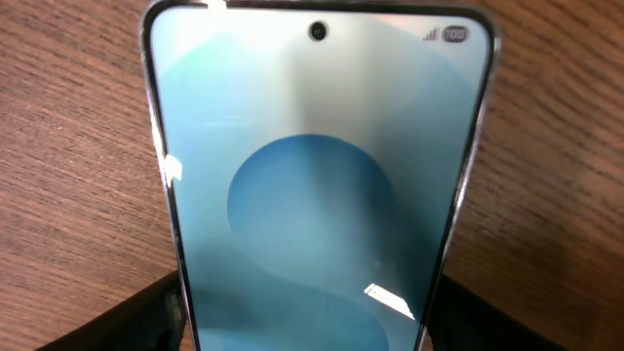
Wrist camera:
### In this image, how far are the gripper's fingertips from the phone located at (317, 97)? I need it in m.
0.058

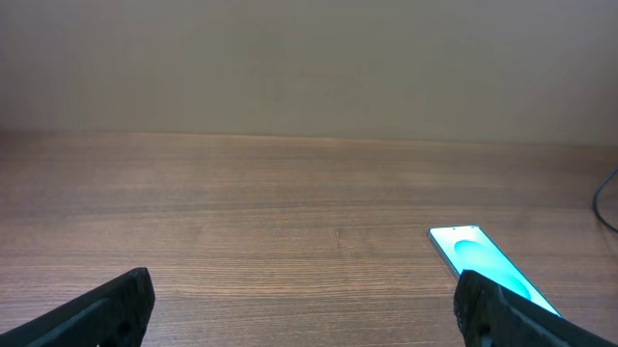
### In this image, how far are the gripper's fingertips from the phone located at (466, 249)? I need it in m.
0.322

